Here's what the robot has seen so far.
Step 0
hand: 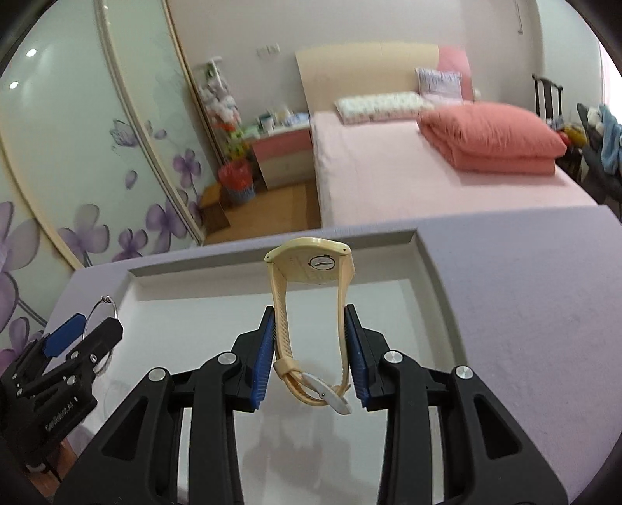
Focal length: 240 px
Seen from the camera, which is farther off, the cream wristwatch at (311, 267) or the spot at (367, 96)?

the spot at (367, 96)

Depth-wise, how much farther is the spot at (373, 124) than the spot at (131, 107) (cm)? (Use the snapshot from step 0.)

45.9 centimeters

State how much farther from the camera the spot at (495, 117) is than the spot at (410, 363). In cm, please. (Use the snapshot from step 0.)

61.3 centimeters

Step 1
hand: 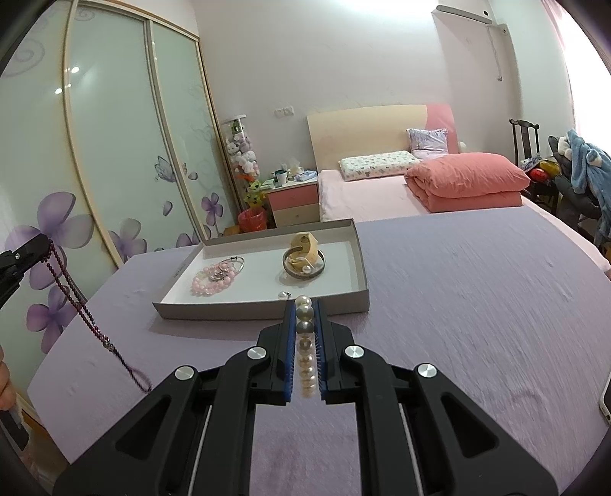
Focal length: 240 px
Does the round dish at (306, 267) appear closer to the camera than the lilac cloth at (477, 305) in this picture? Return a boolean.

false

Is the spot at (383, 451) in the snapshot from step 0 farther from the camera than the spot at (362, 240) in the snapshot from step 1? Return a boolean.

false

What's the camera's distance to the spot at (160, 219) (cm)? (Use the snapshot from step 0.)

120.9 centimeters

